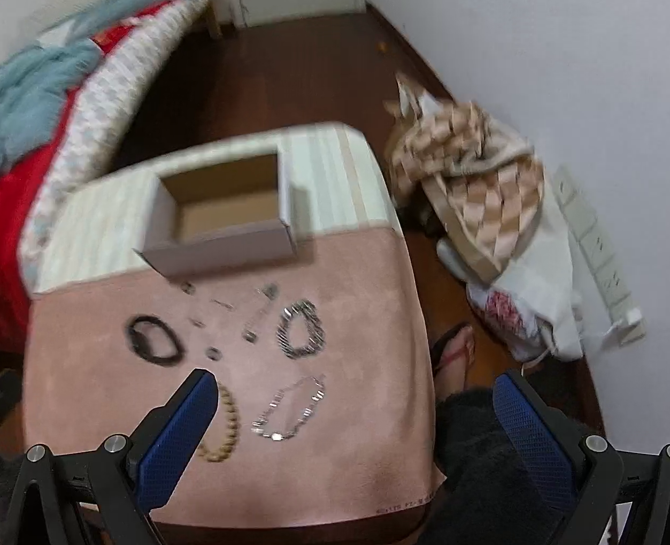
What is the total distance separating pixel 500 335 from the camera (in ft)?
2.329

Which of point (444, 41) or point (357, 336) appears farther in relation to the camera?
point (444, 41)

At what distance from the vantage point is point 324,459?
0.291 meters

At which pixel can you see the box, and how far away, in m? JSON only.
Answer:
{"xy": [221, 219], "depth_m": 0.430}

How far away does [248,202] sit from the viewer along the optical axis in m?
0.441

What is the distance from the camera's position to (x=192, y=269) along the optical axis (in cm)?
38.7

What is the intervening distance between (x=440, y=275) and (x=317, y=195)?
544 mm

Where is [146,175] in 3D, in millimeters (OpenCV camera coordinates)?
(-332, -169, 492)

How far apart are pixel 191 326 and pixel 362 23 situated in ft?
7.208

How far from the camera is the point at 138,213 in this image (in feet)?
1.480

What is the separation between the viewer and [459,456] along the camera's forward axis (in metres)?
0.344

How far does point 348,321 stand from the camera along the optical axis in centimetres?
35.8

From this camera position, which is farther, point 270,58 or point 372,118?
point 270,58

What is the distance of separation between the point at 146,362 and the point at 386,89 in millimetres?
1400

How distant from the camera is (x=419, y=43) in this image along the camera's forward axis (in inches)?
51.12

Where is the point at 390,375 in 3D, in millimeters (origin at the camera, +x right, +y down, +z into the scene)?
(57, 107, 328)

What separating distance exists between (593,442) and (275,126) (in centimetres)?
133.6

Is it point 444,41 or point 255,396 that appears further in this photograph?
point 444,41
